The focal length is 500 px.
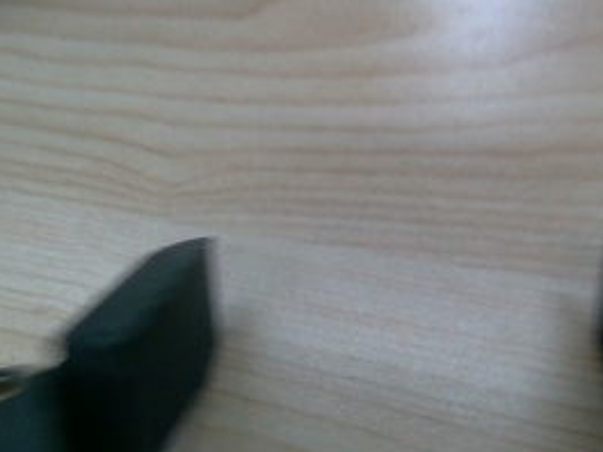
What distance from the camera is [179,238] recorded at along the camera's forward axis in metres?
0.119

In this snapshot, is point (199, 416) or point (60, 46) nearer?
point (199, 416)

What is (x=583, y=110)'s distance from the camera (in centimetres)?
12.5

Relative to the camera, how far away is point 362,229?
0.377 feet

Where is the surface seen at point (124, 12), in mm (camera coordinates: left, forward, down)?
(54, 164, -66)

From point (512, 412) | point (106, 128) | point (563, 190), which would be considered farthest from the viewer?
point (106, 128)

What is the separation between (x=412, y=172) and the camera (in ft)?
0.397

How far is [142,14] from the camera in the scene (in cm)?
16.2

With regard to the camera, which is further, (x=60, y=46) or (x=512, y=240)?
(x=60, y=46)

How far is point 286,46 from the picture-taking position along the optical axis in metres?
0.148

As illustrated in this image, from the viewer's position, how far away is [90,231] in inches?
4.84

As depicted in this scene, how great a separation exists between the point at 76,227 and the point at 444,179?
8.8cm

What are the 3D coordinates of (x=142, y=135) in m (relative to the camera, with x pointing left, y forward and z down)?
(0.041, 0.136, -0.023)

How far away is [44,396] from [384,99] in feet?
0.345

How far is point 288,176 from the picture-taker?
125mm

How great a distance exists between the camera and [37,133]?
141 mm

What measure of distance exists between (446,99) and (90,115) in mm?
96

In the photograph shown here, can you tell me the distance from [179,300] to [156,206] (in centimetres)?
5.4

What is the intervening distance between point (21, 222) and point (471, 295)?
10.6cm

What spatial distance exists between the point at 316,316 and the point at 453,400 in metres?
0.033

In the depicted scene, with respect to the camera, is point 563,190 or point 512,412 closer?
point 512,412

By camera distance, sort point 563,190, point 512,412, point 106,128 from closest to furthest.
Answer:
point 512,412 < point 563,190 < point 106,128

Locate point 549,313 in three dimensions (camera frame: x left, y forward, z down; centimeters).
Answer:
(-5.3, 10.0, 1.9)
